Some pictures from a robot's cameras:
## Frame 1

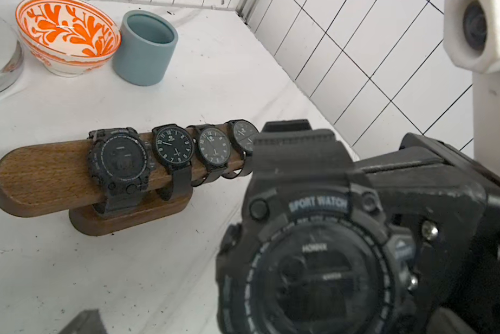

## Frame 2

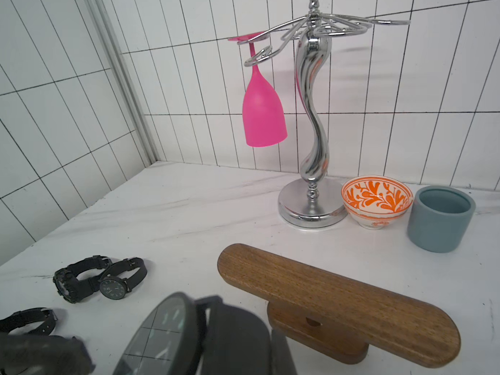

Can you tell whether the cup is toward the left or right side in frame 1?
left
